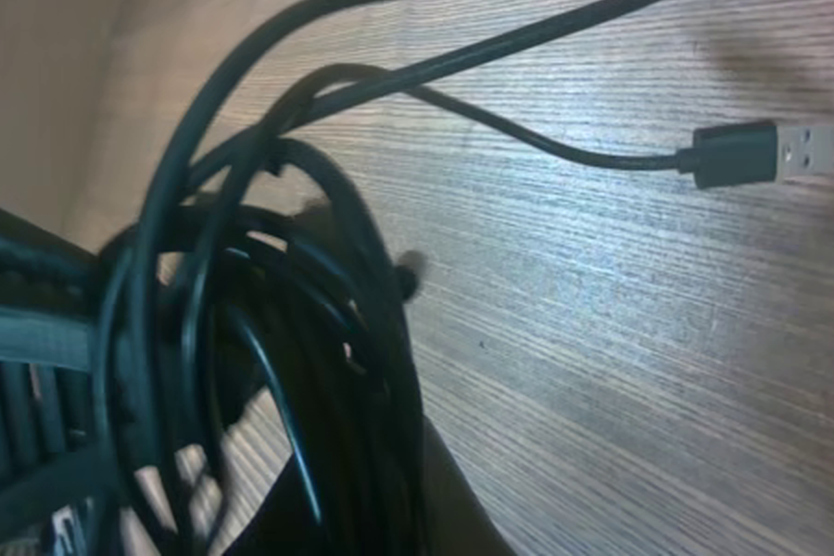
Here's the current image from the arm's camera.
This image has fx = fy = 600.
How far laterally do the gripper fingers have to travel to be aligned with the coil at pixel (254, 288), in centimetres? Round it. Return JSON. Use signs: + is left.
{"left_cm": 2}
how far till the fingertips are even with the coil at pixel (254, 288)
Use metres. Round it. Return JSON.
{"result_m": 0.01}
